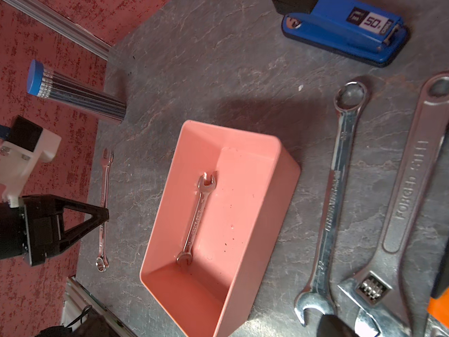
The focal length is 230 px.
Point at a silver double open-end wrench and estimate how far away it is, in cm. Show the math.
Position in the image: (206, 184)
Edges: (183, 266), (208, 179)
Apparent span = sqrt((208 - 183)^2 + (266 - 179)^2) = 91 px
True span ≈ 14.4 cm
Depth = focal length * true span / apparent span = 230 * 14.4 / 91 = 36.4 cm
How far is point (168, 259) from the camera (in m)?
0.37
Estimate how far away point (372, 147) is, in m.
0.24
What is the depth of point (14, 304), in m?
0.67
